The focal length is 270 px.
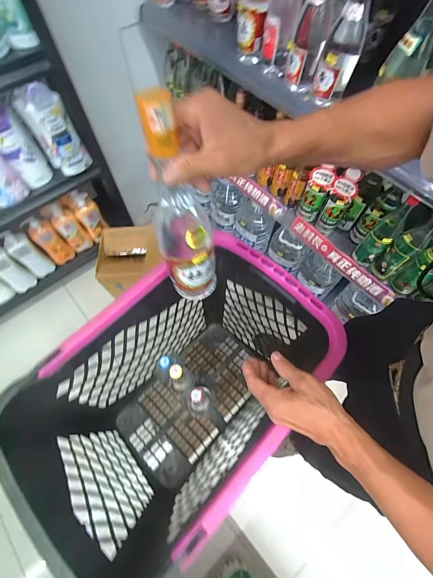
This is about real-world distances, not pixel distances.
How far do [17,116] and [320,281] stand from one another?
1090 mm

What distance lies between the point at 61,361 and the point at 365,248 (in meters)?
0.773

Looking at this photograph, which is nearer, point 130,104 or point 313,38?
point 313,38

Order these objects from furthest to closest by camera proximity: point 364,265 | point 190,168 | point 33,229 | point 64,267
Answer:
point 64,267, point 33,229, point 364,265, point 190,168

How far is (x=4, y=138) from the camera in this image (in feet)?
2.648

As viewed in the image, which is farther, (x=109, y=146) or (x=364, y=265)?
(x=109, y=146)

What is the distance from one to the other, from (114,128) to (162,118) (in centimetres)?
138.1

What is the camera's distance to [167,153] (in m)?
0.253

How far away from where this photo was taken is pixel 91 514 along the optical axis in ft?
1.514

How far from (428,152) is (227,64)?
0.656m

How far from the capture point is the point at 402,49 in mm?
462

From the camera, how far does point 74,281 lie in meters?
1.352

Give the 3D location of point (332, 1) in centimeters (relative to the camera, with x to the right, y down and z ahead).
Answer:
(22.8, -56.5, 53.7)

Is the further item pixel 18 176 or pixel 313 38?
pixel 18 176

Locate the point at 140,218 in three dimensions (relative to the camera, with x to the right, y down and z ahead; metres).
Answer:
(-0.413, -0.379, 1.474)

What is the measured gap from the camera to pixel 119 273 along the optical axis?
3.560ft

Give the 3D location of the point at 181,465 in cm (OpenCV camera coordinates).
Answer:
(-10.1, 50.0, 77.4)

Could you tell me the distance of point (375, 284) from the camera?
2.633 ft

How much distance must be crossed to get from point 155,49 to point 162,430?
1.251 meters

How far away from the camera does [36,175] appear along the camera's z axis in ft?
3.012

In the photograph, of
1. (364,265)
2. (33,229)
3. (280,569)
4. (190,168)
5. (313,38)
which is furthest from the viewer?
(33,229)

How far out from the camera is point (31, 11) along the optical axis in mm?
640

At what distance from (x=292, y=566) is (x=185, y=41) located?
67.59 inches
